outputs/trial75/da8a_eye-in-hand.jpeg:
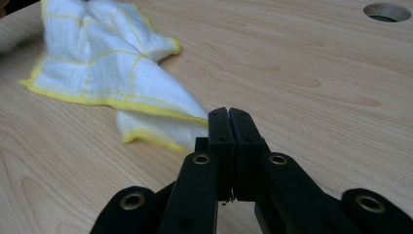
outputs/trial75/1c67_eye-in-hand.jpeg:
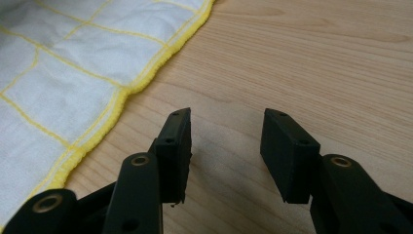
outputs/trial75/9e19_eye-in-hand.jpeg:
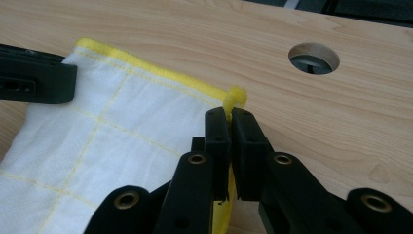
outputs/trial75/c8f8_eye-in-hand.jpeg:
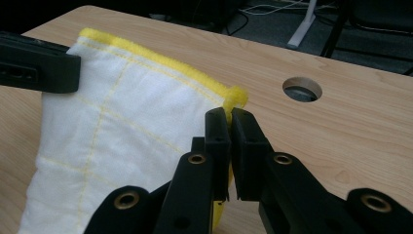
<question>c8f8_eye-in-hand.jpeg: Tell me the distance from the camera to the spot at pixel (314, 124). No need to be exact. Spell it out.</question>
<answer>Nine inches</answer>
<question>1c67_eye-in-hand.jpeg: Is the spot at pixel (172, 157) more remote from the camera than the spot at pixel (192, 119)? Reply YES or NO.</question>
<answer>NO</answer>
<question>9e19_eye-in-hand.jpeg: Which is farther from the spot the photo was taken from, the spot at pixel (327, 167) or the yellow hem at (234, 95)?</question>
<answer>The spot at pixel (327, 167)</answer>
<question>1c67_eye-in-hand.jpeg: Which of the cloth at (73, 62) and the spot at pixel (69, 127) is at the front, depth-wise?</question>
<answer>The spot at pixel (69, 127)</answer>
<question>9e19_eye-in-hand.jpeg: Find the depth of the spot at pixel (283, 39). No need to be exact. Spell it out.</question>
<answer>Nine inches</answer>
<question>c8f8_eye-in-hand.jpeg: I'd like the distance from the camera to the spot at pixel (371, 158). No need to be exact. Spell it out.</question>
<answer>Eight inches</answer>
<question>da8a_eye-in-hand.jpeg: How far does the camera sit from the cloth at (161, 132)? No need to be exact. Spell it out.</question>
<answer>Seven inches</answer>
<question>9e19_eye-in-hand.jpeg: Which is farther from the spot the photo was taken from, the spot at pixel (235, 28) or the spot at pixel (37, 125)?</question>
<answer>The spot at pixel (235, 28)</answer>
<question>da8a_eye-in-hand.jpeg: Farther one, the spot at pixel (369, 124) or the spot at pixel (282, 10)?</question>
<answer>The spot at pixel (282, 10)</answer>
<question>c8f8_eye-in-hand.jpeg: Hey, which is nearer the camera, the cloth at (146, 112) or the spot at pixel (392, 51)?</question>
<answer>The cloth at (146, 112)</answer>
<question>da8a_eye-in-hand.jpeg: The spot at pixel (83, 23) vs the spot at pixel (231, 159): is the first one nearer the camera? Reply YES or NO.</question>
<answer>NO</answer>
